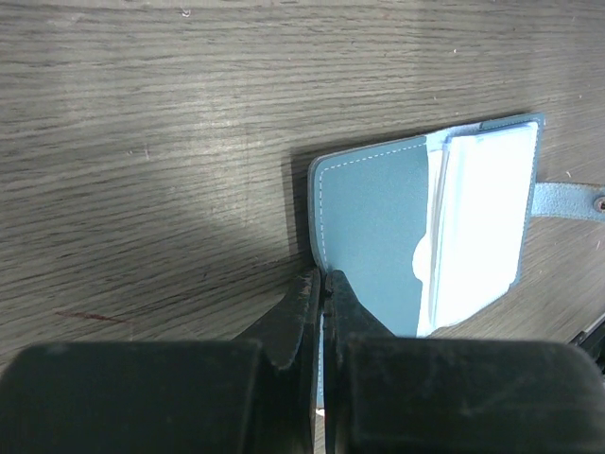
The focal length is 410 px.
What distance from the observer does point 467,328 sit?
9.41 inches

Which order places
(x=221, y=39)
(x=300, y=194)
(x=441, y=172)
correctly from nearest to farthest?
(x=221, y=39) < (x=300, y=194) < (x=441, y=172)

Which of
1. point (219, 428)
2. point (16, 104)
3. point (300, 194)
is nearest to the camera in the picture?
point (219, 428)

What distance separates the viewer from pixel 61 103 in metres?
0.09

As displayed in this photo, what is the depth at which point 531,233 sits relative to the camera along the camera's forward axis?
25.6 cm

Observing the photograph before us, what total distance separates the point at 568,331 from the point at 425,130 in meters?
0.31

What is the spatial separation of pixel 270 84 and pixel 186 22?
28 millimetres

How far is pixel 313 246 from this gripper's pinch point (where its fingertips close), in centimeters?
1.4

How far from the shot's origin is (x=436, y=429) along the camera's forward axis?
0.097 feet

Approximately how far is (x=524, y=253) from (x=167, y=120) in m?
0.24

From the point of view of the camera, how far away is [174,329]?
4.91 inches

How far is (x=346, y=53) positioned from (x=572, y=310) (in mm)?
341

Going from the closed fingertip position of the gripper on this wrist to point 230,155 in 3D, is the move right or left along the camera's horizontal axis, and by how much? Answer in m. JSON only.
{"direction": "left", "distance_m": 0.027}

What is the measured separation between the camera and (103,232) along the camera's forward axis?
10.6 centimetres

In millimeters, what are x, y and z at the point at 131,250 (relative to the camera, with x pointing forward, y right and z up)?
(111, -45, -6)

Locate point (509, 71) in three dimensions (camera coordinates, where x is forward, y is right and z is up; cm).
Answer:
(19.2, 10.1, 7.6)

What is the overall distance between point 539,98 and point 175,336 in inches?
8.55

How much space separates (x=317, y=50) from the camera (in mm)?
128

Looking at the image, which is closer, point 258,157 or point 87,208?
point 87,208

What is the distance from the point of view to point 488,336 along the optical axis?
0.26 meters

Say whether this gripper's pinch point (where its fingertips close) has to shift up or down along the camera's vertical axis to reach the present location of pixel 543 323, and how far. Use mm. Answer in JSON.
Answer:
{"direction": "down", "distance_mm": 58}

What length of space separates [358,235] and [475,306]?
0.11 m

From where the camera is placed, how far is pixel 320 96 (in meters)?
0.13

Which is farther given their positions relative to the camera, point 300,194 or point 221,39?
point 300,194

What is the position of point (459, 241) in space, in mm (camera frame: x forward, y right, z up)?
(195, 77, -7)

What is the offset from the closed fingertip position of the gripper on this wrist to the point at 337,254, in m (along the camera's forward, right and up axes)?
(0.000, 0.007, 0.009)

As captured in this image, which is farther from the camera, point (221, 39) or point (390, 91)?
point (390, 91)
